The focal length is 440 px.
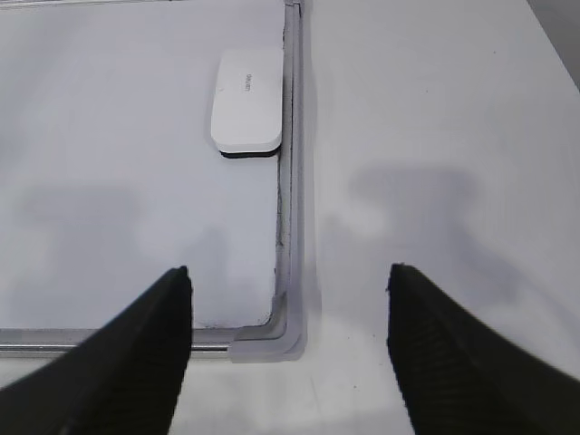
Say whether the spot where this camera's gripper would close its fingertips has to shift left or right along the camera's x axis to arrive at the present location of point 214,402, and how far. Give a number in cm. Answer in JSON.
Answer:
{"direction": "left", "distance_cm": 4.9}

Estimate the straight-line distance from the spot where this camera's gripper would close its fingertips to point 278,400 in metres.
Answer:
0.197

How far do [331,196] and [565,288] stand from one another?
0.603ft

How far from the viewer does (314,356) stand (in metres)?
0.303

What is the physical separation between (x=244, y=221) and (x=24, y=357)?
0.583ft

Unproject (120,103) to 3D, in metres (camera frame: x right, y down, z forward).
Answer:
(-0.173, -0.098, 0.451)

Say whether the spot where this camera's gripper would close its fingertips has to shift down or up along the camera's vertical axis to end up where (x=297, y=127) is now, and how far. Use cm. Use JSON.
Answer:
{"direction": "up", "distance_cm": 9.5}

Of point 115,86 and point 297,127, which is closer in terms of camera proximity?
point 297,127

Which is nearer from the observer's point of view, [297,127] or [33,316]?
[33,316]

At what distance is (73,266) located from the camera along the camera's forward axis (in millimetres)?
344

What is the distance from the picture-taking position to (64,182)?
1.294 ft

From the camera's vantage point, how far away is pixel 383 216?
364 millimetres

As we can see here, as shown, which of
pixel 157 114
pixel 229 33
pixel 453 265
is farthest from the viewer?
pixel 229 33

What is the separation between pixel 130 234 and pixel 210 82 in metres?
0.188

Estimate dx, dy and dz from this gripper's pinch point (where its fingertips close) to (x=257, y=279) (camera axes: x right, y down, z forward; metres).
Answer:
(-0.024, 0.032, 0.206)

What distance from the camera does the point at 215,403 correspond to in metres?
0.289

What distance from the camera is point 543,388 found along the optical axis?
0.067 m

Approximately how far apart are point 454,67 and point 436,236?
0.210 metres

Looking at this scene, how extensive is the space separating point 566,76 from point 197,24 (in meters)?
0.401

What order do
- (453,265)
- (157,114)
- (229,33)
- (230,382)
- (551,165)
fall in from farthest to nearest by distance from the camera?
(229,33) > (157,114) > (551,165) > (453,265) > (230,382)

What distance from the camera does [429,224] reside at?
1.171ft

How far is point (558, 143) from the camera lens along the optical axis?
0.396 meters

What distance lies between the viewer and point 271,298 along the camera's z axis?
1.038ft

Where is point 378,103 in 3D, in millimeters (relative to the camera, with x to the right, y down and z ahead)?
(85, -96, 439)

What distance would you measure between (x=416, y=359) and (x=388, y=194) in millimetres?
285

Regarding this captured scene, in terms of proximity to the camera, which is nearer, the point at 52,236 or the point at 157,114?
the point at 52,236

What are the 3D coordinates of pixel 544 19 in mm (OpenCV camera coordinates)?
(297, -214, 528)
